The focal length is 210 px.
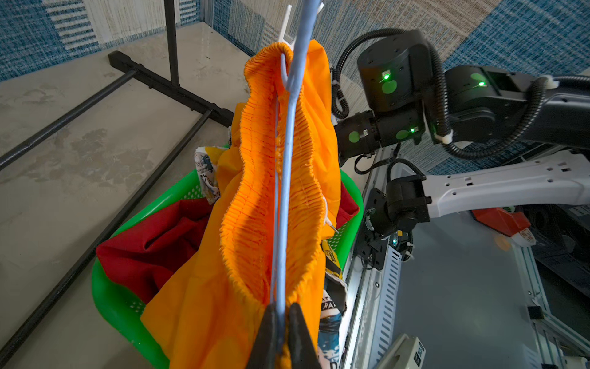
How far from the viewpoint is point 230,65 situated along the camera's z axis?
0.56m

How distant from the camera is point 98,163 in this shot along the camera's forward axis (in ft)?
1.14

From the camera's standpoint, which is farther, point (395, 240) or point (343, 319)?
point (395, 240)

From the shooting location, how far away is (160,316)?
0.20m

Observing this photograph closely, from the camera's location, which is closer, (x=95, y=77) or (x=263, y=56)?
(x=263, y=56)

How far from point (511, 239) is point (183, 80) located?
3.282 ft

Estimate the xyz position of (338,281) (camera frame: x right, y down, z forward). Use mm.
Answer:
(67, 121, 261)

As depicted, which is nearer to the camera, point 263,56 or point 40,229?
point 263,56

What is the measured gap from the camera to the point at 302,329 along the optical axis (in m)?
0.07

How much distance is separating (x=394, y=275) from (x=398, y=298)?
0.129ft

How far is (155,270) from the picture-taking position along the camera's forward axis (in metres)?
0.23

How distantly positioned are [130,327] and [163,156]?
265 mm

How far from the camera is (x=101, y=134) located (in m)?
0.37

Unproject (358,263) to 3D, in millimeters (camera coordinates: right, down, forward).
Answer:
(148, 160, 420)

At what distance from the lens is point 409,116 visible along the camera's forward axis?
24.7 centimetres

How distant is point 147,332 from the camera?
8.35 inches

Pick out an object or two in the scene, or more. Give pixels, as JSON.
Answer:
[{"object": "blue hanger", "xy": [289, 133]}]

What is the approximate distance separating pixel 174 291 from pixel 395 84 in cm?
30.5
